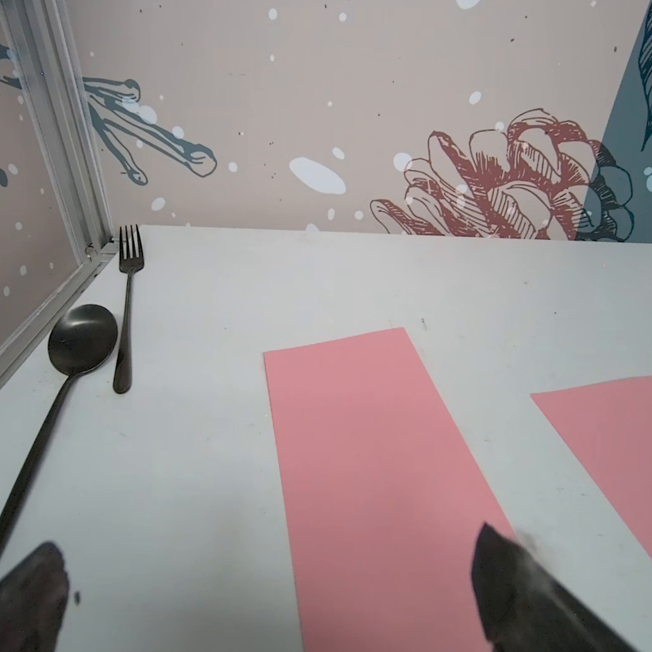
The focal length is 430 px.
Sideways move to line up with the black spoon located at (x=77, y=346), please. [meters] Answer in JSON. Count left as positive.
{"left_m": 0.139}
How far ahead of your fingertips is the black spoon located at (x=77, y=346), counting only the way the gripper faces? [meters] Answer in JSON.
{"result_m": 0.202}
